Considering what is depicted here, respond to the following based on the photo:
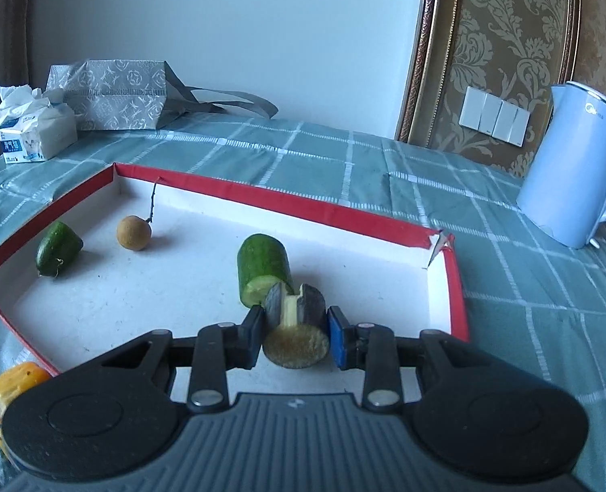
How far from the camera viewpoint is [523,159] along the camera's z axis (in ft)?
1.80

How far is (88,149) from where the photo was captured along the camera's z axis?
361mm

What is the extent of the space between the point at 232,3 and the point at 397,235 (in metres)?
0.65

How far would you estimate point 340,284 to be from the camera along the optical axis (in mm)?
210

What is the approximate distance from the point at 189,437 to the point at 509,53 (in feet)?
2.42

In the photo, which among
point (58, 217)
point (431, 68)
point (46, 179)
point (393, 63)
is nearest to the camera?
point (58, 217)

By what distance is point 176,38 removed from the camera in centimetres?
56.7

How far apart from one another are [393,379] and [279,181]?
0.946 feet

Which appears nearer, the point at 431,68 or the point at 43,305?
the point at 43,305

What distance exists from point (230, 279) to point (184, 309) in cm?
3.9

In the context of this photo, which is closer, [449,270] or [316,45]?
[449,270]

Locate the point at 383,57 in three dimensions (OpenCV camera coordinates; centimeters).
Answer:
(17.7, -40.2, 53.8)

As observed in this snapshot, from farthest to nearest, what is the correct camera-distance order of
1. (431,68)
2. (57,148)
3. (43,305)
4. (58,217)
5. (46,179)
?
(431,68)
(57,148)
(46,179)
(58,217)
(43,305)

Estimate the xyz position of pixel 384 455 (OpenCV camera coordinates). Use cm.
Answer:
(1.4, 3.6, 4.2)

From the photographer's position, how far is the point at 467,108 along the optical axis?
0.51 m

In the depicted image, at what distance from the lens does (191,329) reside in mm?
165

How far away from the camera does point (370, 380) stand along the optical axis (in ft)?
0.21

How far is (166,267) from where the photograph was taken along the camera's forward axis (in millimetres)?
199

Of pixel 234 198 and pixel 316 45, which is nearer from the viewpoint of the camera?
pixel 234 198

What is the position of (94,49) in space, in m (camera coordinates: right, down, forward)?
(-0.614, -0.579, 0.580)

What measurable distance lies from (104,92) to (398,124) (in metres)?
0.57

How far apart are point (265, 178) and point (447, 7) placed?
50.9 centimetres

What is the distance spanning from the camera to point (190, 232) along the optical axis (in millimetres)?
232
